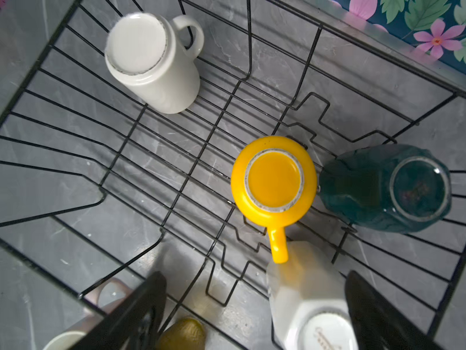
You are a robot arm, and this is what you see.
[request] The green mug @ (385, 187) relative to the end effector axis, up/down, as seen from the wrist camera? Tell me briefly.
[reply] About 0.4in up.
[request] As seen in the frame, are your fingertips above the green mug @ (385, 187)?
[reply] No.
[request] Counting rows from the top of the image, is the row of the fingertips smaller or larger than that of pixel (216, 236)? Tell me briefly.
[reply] The row number is larger for the fingertips.
